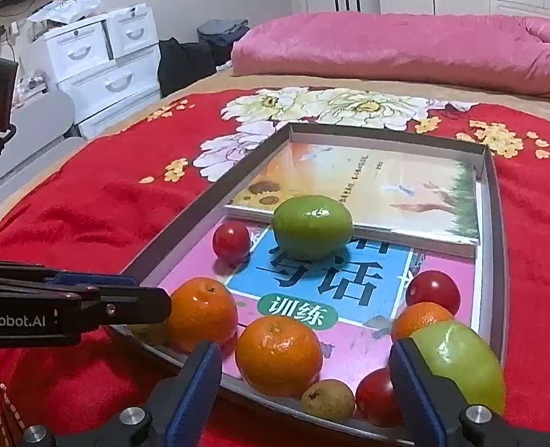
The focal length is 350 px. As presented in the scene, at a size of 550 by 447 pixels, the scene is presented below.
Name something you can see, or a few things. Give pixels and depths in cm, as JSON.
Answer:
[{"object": "corner green fruit", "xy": [463, 363], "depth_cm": 10.1}, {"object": "orange", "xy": [278, 355], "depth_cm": 14.9}, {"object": "tray", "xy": [494, 254], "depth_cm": 19.9}]

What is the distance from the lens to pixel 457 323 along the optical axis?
116mm

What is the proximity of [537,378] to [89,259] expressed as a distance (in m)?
0.362

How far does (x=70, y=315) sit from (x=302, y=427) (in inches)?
4.16

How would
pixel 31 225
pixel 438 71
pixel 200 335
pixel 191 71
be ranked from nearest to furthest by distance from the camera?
pixel 200 335, pixel 31 225, pixel 438 71, pixel 191 71

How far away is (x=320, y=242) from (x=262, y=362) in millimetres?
96

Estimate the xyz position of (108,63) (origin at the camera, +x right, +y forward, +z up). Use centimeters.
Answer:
(-71.5, 127.4, 68.8)

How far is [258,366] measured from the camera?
150 millimetres

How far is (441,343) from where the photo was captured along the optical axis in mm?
110

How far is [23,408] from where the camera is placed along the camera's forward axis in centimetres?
16.9

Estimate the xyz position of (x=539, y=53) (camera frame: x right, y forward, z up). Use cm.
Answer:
(51.0, 49.4, 35.9)

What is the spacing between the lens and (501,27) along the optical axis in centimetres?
80.6

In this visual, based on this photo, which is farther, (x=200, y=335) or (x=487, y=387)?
(x=200, y=335)

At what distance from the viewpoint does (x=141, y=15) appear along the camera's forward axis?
4.325 feet

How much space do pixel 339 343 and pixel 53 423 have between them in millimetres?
187

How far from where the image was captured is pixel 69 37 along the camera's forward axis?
1.082 meters

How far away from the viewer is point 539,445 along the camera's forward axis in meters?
0.053
